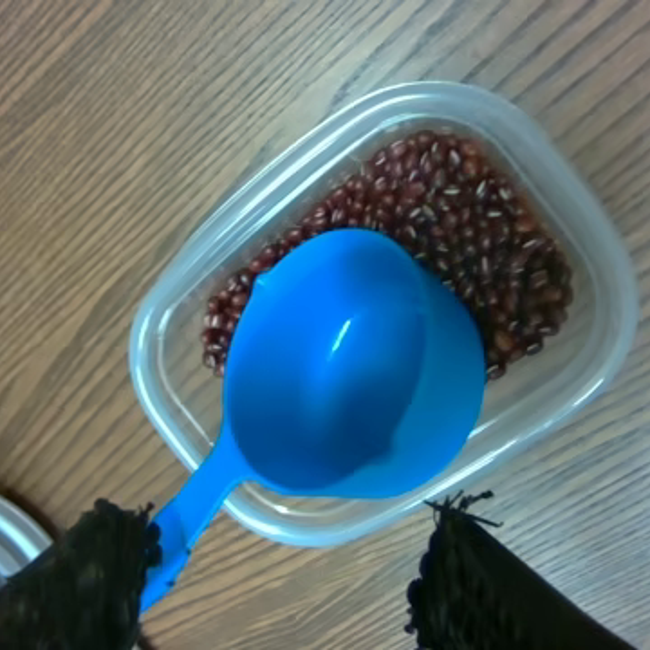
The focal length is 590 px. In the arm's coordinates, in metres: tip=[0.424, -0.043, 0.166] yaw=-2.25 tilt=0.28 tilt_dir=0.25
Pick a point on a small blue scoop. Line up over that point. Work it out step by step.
Small blue scoop: pixel (354, 371)
Going straight down, the gripper lands at: (373, 324)
Offset right in the image: about -0.005 m
Offset up in the image: about -0.017 m
Image right, in the arm's axes = (cos(yaw), sin(yaw)) = (cos(-2.25), sin(-2.25)) = (-0.628, -0.778)
Image up, in the arm's axes = (-sin(yaw), cos(yaw)) = (0.778, -0.628)
Move = offset right * image right + offset up * image up = -0.005 * (-0.628, -0.778) + (-0.017) * (0.778, -0.628) = (-0.010, 0.015) m
New position = tip + move = (0.424, -0.043) + (-0.010, 0.015) = (0.414, -0.028) m
Distance to move = sqrt((-0.010)^2 + 0.015^2) = 0.018 m
Lined up before the move (within 0.02 m)? 0.018 < 0.02, so yes
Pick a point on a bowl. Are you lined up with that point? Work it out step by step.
Bowl: pixel (555, 380)
Going straight down, the gripper lands at: (373, 324)
Offset right in the image: about 0.060 m
Offset up in the image: about -0.006 m
Image right, in the arm's axes = (cos(yaw), sin(yaw)) = (cos(-2.25), sin(-2.25)) = (-0.628, -0.778)
Image up, in the arm's axes = (-sin(yaw), cos(yaw)) = (0.778, -0.628)
Move = offset right * image right + offset up * image up = 0.060 * (-0.628, -0.778) + (-0.006) * (0.778, -0.628) = (-0.042, -0.043) m
New position = tip + move = (0.424, -0.043) + (-0.042, -0.043) = (0.382, -0.086) m
Distance to move = sqrt((-0.042)^2 + (-0.043)^2) = 0.060 m
Lined up (within 0.02 m)? 0.060 >= 0.02, so no
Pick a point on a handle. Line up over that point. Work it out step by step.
Handle: pixel (190, 511)
Going straight down, the gripper lands at: (373, 324)
Offset right in the image: about -0.058 m
Offset up in the image: about -0.059 m
Image right, in the arm's axes = (cos(yaw), sin(yaw)) = (cos(-2.25), sin(-2.25)) = (-0.628, -0.778)
Image up, in the arm's axes = (-sin(yaw), cos(yaw)) = (0.778, -0.628)
Move = offset right * image right + offset up * image up = -0.058 * (-0.628, -0.778) + (-0.059) * (0.778, -0.628) = (-0.009, 0.082) m
New position = tip + move = (0.424, -0.043) + (-0.009, 0.082) = (0.415, 0.039) m
Distance to move = sqrt((-0.009)^2 + 0.082^2) = 0.082 m
Lined up before the move (within 0.02 m)? 0.082 >= 0.02, so no
